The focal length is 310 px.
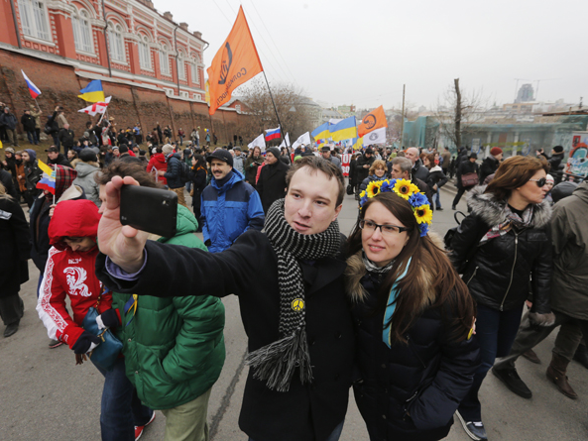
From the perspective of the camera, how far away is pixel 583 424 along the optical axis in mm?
2505

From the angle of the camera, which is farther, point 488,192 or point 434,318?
point 488,192

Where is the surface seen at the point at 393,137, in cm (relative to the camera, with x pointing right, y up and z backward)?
(1746, 1462, -5422)

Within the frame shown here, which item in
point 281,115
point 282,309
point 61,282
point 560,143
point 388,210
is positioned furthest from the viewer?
point 281,115

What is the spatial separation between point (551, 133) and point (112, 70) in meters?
34.1

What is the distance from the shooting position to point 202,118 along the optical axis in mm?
35011

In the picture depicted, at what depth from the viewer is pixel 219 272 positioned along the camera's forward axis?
1.13 m

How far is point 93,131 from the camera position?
50.4 ft

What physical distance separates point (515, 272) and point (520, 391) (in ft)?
4.54

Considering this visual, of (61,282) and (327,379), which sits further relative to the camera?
(61,282)

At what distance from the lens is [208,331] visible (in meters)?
1.71

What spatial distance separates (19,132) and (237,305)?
19007 millimetres

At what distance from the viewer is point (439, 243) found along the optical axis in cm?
172

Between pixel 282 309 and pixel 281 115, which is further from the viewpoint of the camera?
pixel 281 115

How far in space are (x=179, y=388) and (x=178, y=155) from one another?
288 inches

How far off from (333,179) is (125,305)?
1415mm

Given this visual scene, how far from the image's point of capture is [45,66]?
60.4ft

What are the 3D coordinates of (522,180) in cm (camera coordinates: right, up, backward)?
(167, 29, -224)

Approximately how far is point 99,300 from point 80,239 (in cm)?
43

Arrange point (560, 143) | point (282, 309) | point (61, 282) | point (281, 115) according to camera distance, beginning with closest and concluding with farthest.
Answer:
1. point (282, 309)
2. point (61, 282)
3. point (560, 143)
4. point (281, 115)

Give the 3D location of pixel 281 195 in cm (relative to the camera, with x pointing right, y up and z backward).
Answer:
(-25, 50, -631)

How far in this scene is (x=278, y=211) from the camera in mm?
1389

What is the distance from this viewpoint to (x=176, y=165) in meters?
7.70
